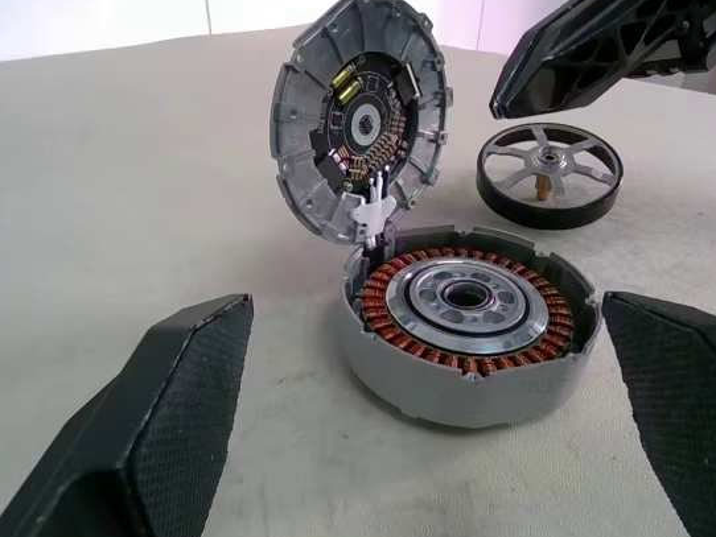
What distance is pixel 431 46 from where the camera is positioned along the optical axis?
17.1 centimetres

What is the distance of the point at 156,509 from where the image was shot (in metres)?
0.062

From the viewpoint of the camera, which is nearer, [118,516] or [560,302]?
[118,516]

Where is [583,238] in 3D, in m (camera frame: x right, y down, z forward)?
(0.110, -0.015, 0.251)

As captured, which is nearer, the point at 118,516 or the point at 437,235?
the point at 118,516

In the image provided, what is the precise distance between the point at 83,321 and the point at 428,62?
0.151 meters

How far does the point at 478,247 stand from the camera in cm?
20.4

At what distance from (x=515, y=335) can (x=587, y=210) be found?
125 millimetres

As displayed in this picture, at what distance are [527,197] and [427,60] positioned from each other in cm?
13.2

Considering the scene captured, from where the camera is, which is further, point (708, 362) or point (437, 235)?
point (437, 235)

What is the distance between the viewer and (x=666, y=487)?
0.081 metres

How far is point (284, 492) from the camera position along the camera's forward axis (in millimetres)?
133

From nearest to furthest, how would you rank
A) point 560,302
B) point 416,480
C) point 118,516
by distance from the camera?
point 118,516
point 416,480
point 560,302

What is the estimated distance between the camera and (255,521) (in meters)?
0.126

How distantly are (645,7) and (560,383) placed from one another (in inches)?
4.68

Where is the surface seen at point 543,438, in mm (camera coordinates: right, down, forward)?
(53, 49, 148)

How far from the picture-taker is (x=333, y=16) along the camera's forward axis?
0.141 m

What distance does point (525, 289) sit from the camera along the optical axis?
178mm

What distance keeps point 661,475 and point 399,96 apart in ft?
0.445

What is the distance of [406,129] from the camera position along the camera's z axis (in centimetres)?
18.4

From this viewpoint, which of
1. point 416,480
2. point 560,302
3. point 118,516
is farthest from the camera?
point 560,302

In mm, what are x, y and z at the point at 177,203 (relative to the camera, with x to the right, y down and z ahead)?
(-91, -33, 264)

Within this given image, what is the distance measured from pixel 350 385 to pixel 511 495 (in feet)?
0.186
